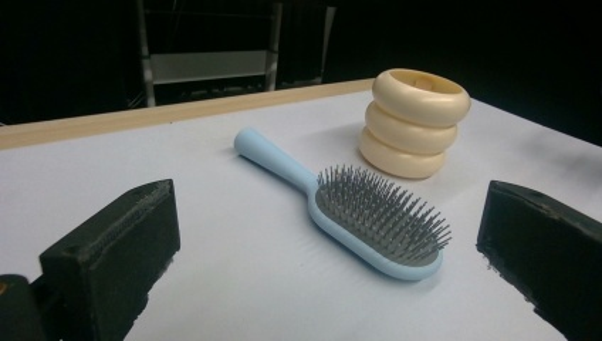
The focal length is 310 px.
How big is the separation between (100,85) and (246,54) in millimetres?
839

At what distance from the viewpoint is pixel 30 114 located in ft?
4.237

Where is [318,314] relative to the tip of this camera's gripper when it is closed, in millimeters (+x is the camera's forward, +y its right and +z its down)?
(86, 2, 86)

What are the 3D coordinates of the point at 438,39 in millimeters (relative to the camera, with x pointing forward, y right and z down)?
(737, 329, -316)

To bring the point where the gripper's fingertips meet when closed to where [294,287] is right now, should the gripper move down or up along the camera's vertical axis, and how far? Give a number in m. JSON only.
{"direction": "down", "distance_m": 0.073}

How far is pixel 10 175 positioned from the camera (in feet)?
0.849

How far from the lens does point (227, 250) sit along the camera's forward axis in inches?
9.05

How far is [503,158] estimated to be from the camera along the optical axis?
436 mm

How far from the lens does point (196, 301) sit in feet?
0.633

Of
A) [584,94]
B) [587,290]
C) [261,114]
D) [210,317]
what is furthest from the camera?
[584,94]

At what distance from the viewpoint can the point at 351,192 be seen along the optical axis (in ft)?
0.873

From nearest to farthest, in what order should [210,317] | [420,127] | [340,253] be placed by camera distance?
[210,317] < [340,253] < [420,127]

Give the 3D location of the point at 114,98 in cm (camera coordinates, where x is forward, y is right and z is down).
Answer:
(131.3, -80.1, -30.8)

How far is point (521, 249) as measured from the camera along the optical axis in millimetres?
76

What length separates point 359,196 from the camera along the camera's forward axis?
0.263 meters

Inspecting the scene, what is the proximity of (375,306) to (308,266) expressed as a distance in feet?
0.176

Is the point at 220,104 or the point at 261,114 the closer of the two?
the point at 261,114

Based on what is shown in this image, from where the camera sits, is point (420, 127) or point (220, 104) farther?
point (220, 104)

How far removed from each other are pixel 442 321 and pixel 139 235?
212mm

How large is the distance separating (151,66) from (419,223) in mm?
1627

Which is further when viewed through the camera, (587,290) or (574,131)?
(574,131)

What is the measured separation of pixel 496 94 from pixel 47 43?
1.499m

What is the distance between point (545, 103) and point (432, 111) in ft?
1.527

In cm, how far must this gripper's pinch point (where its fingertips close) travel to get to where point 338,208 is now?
14.2

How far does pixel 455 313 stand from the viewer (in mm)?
216

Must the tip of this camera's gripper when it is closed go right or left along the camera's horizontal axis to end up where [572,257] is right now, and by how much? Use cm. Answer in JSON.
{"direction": "right", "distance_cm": 4.8}

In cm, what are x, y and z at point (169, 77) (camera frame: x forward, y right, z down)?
(161.6, -69.1, -49.0)
